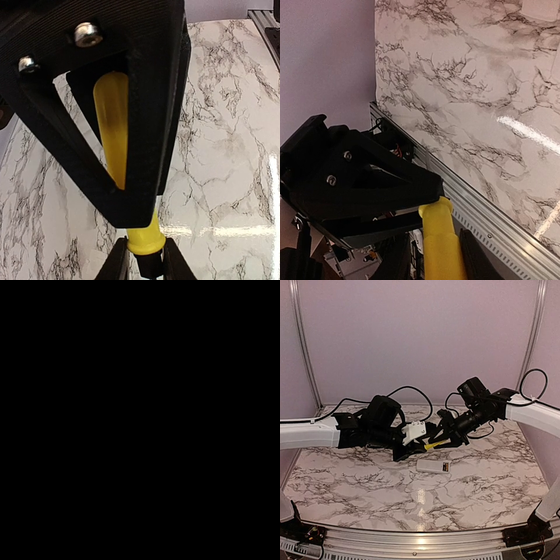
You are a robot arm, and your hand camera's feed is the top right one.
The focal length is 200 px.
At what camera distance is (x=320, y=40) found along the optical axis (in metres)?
0.537

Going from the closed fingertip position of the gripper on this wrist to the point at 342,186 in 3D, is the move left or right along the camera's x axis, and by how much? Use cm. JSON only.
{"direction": "left", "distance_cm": 5.4}

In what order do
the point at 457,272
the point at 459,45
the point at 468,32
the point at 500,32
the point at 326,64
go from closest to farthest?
the point at 457,272 → the point at 500,32 → the point at 468,32 → the point at 459,45 → the point at 326,64

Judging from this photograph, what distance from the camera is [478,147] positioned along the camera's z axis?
0.343m

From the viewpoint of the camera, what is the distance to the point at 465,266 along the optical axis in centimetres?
6.8

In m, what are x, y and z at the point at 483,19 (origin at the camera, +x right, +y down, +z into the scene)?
(0.091, -0.177, 0.250)

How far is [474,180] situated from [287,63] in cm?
63.2

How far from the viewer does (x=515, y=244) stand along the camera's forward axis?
320 mm

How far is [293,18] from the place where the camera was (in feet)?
1.488

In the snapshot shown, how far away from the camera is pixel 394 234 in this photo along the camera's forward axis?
12.0 centimetres

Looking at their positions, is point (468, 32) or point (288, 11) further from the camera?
point (288, 11)

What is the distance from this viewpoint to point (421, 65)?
413 mm

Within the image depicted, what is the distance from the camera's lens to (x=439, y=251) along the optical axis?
0.242 feet

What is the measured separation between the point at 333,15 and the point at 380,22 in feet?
0.559

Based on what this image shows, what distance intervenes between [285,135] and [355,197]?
69.0cm

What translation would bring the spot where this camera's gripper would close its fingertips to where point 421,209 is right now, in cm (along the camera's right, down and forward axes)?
(-0.6, -1.3, 1.0)

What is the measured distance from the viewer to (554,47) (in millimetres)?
182

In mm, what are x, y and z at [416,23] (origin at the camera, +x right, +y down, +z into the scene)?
(-11, -249, 383)

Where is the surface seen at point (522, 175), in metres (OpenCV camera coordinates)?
(0.155, 0.054, 0.276)

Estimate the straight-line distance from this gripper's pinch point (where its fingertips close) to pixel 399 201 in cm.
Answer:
2.7

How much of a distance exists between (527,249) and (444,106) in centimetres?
32.1

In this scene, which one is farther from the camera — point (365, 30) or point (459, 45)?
point (365, 30)

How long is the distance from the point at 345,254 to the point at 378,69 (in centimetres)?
336.1

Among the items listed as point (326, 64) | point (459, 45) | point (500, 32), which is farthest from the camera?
point (326, 64)

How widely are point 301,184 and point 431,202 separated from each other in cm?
8.1

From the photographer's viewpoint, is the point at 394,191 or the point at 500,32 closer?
the point at 394,191

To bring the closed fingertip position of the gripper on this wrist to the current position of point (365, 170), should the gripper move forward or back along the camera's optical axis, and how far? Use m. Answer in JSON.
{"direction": "forward", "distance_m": 0.045}
